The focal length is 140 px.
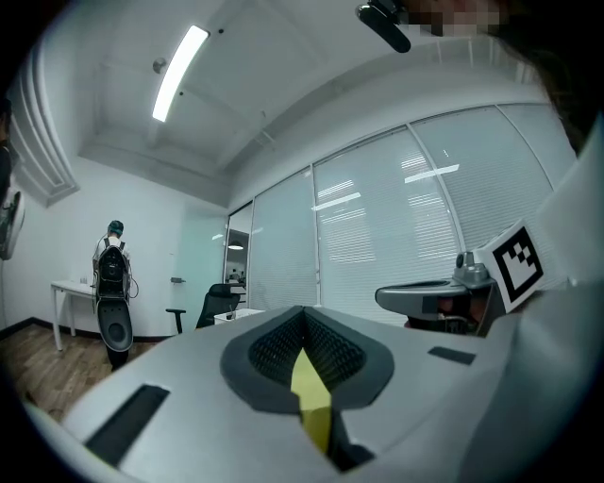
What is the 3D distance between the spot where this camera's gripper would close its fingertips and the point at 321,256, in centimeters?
114.7

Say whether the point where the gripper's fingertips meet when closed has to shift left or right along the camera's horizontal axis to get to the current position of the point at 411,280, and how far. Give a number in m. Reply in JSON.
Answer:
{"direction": "right", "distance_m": 0.713}

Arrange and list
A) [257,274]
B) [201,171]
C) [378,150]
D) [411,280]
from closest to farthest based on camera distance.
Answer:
[411,280] < [378,150] < [257,274] < [201,171]

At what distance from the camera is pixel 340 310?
103.6 cm

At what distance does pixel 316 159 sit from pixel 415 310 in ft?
5.466

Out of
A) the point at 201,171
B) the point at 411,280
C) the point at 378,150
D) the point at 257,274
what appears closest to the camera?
the point at 411,280

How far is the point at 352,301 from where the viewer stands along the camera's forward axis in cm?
99.5

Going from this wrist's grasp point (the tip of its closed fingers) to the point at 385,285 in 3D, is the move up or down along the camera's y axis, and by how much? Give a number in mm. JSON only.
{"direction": "down", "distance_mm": 271}

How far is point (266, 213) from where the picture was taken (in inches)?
72.72

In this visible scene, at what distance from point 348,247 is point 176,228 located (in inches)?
99.04

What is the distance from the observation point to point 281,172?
1855 millimetres

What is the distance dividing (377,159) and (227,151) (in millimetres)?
2561

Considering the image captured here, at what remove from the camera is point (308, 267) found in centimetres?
129.9

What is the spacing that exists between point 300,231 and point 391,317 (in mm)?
1080

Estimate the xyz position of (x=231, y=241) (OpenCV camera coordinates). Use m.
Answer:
(-1.421, 0.068, 2.702)

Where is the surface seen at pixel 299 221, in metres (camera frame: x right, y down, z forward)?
(-0.024, -0.183, 1.475)

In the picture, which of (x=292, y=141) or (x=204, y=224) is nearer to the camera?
(x=292, y=141)

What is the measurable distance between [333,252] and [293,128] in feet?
6.836

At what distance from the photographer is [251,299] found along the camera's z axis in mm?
1707

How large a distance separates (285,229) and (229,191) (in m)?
2.089

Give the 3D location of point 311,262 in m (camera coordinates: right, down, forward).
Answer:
(0.091, 0.221, 1.286)

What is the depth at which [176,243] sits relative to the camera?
5.987ft

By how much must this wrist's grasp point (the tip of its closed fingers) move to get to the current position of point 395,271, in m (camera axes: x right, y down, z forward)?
(0.633, 0.170, 0.745)

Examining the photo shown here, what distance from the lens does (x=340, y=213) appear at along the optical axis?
1214mm

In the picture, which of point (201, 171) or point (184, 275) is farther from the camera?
point (201, 171)

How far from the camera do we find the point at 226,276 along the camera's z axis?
2.429 metres
